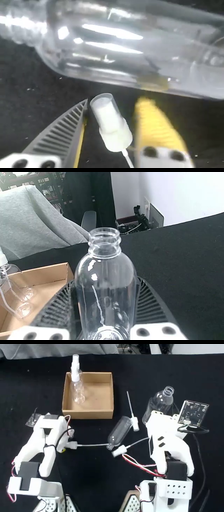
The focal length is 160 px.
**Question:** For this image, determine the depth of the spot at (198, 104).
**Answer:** 0.127 metres

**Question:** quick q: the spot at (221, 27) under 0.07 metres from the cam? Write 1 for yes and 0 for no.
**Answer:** 0

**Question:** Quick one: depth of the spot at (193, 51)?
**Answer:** 0.107 metres

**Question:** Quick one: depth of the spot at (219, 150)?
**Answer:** 0.151 metres

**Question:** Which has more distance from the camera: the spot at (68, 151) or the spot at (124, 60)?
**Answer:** the spot at (124, 60)

